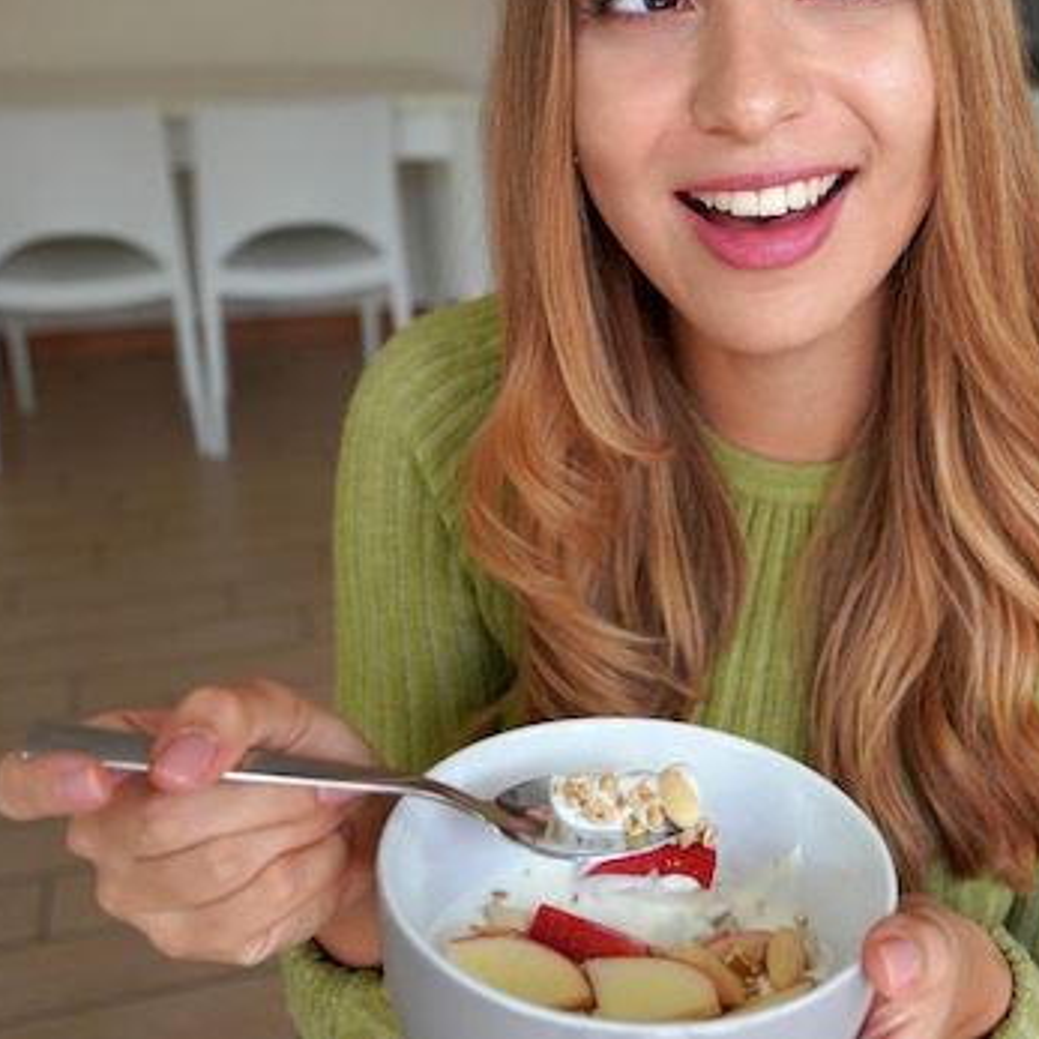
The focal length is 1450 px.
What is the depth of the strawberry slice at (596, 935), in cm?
56.3
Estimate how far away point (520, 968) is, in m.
0.529
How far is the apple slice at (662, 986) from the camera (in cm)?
51.9
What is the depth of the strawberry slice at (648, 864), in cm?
61.9
